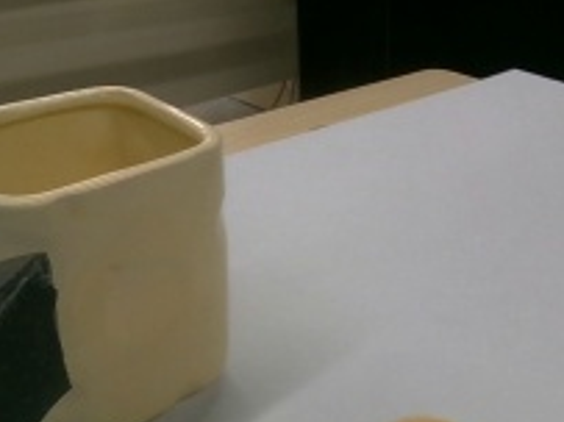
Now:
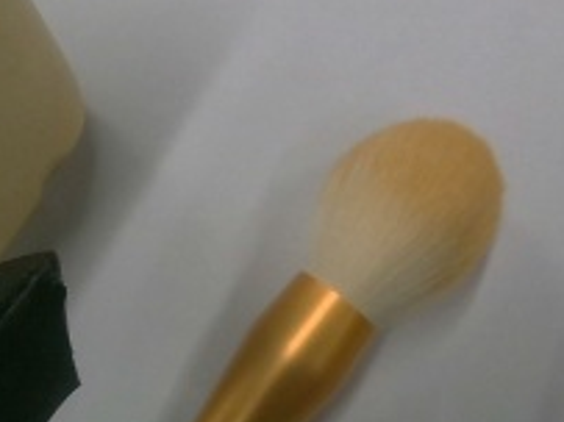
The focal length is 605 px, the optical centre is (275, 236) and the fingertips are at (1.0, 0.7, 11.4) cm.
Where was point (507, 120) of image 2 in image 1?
out of view
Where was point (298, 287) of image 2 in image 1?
out of view
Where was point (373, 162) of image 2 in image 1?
out of view
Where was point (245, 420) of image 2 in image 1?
out of view
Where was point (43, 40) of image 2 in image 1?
[223, 306]
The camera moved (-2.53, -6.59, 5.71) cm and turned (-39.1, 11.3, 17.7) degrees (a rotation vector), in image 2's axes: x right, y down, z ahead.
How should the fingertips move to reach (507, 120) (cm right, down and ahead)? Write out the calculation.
Same point in image 1: out of view, so can't triangulate
Depth by eye ≈ 17.5 cm
Right of the camera = (x − centre x) × depth / focal length = (507 − 275) × 17.5 / 605 = 6.7 cm
Down from the camera = (y − centre y) × depth / focal length = (120 − 236) × 17.5 / 605 = -3.4 cm
From the fingertips = (right, down, depth) − fingertips = (6.7, -3.4, 17.5) − (1.0, 0.7, 11.4) = (5.7, -4.1, 6.1) cm
Would closing now pinch that exact spot? no
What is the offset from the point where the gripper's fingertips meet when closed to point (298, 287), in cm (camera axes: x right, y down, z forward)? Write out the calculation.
Same point in image 1: out of view, so can't triangulate
Depth by eye ≈ 13.4 cm
Right of the camera = (x − centre x) × depth / focal length = (298 − 275) × 13.4 / 605 = 0.5 cm
Down from the camera = (y − centre y) × depth / focal length = (287 − 236) × 13.4 / 605 = 1.1 cm
From the fingertips = (right, down, depth) − fingertips = (0.5, 1.1, 13.4) − (1.0, 0.7, 11.4) = (-0.5, 0.4, 2.0) cm
Would closing now pinch that exact spot? no
